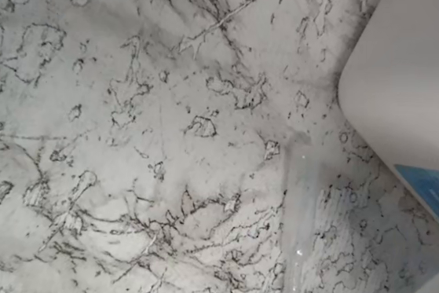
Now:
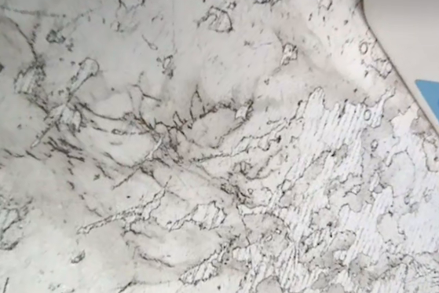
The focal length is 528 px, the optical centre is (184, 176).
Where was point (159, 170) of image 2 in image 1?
[155, 263]
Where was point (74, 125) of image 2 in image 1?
[76, 229]
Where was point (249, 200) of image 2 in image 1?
[242, 285]
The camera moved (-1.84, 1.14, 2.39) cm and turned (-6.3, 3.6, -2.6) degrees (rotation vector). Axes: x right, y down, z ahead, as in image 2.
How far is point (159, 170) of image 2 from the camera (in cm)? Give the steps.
Match in image 1: (155, 263)
Lens distortion: small, but non-square pixels can throw off triangulation
Depth ~ 20.8 cm
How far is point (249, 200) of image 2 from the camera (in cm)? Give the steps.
Match in image 1: (242, 285)
Lens distortion: small, but non-square pixels can throw off triangulation
Depth ~ 23.3 cm
